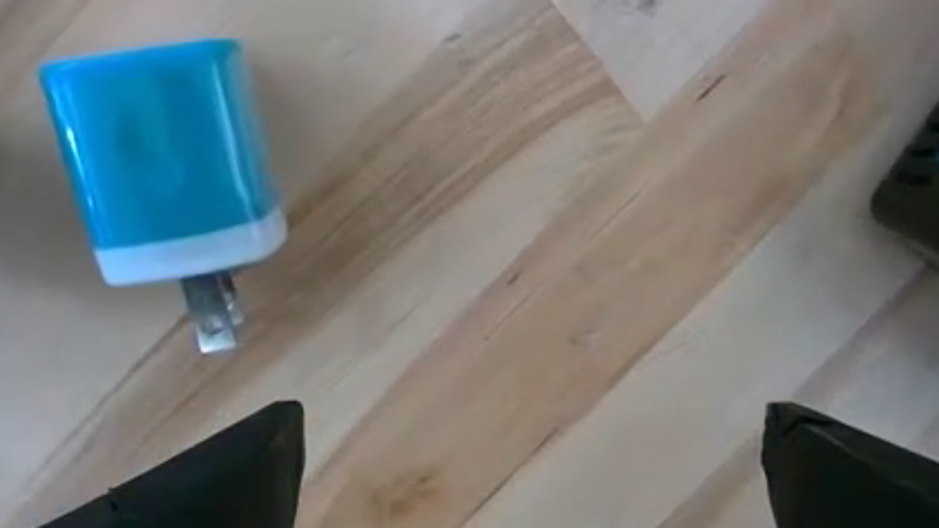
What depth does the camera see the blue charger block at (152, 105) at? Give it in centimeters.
10.4 cm, roughly.
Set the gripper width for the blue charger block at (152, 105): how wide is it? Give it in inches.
1.1 in or so.
